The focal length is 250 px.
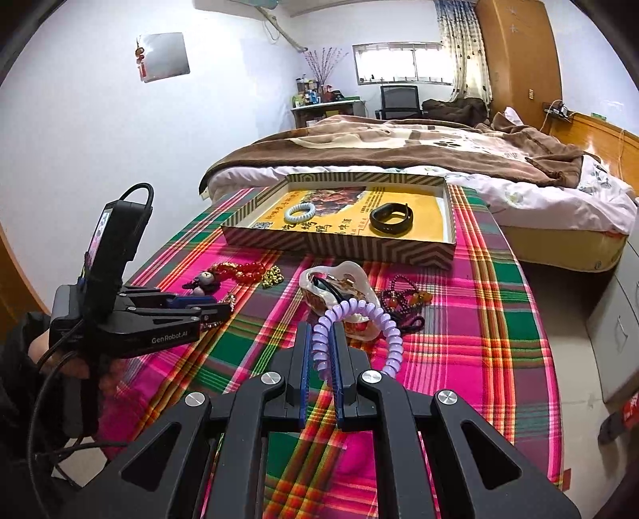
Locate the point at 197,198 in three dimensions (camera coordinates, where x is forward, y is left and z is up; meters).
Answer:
(1.543, 0.850, 0.493)

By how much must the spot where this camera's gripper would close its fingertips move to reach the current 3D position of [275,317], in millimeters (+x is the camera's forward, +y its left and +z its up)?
(108, 43, -13)

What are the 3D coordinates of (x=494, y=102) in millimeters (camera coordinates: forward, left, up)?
(1547, -1777, 1663)

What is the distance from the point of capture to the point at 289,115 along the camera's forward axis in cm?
233.5

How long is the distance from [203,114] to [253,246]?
1666 millimetres

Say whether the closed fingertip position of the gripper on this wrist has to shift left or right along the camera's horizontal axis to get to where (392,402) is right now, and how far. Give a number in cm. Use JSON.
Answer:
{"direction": "right", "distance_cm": 2.1}

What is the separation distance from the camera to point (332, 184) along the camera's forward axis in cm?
48.0

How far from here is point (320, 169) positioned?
78.1cm

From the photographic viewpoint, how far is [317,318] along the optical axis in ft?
0.748

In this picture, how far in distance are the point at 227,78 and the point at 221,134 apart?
0.532m

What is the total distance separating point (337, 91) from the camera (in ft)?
7.588

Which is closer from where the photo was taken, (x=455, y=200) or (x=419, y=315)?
(x=419, y=315)

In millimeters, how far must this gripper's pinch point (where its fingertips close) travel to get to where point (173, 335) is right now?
103

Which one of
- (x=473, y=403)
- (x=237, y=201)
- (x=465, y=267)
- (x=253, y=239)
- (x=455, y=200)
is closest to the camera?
(x=473, y=403)

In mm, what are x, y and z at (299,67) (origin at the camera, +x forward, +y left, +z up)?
(2272, 226, 2460)

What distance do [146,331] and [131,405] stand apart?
12.2 centimetres

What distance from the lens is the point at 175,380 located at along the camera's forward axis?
187 mm

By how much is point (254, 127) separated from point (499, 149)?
1934 mm

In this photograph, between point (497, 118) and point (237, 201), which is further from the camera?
point (497, 118)

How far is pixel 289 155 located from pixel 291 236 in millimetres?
739

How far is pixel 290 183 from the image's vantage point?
0.511m

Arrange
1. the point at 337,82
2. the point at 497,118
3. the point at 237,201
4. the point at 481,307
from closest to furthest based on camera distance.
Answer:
the point at 481,307 → the point at 237,201 → the point at 497,118 → the point at 337,82

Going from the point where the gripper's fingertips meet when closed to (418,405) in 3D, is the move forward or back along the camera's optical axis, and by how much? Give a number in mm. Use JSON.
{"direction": "back", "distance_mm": 65}

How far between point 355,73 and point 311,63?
55.5 cm

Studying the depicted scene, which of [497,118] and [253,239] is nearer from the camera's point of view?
[253,239]

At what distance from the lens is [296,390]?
0.235ft

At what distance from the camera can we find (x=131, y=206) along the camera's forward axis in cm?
12.0
